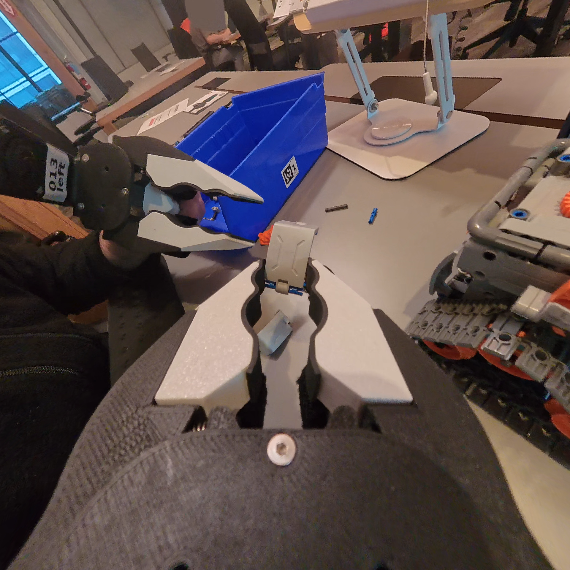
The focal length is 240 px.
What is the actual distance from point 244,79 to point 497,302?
1338mm

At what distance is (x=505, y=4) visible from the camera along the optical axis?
2060 millimetres

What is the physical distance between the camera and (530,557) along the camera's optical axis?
0.131ft

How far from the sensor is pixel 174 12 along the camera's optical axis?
4.292 meters

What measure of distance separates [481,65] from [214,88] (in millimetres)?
1146

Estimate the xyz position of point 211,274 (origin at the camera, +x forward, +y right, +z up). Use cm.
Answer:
(35.1, -10.8, 1.5)

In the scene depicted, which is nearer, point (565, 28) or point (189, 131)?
point (189, 131)

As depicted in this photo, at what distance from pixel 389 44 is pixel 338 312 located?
110.00 inches

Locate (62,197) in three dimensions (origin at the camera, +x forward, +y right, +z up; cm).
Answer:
(19.7, -18.3, 7.2)

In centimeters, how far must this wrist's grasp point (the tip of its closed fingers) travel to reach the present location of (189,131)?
70.7

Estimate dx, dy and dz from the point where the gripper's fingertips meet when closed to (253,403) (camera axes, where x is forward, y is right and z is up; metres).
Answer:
(0.070, -0.030, -0.125)

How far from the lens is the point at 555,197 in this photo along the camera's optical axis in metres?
0.123

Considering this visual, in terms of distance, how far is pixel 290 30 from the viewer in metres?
2.152

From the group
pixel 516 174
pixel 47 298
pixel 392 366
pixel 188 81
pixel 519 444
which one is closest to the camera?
pixel 392 366

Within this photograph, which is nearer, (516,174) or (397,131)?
(516,174)

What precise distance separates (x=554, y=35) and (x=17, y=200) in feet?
7.804

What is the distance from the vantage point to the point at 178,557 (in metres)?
0.037

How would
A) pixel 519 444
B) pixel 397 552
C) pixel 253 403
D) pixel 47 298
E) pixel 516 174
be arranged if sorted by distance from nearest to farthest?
1. pixel 397 552
2. pixel 516 174
3. pixel 519 444
4. pixel 253 403
5. pixel 47 298

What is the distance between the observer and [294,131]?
349mm

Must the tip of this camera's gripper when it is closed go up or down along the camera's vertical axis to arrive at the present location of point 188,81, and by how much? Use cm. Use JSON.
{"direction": "up", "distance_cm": 131.3}

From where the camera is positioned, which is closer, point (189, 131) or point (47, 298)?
point (47, 298)

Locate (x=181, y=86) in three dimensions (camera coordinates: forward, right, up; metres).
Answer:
(1.553, -0.670, 1.289)

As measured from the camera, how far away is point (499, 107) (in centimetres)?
34.6

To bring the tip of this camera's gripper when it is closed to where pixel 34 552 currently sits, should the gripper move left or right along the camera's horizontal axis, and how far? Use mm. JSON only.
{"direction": "left", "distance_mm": 42}

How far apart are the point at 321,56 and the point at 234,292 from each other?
324.2cm

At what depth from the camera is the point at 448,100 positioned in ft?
1.054

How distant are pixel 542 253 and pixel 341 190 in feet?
0.949
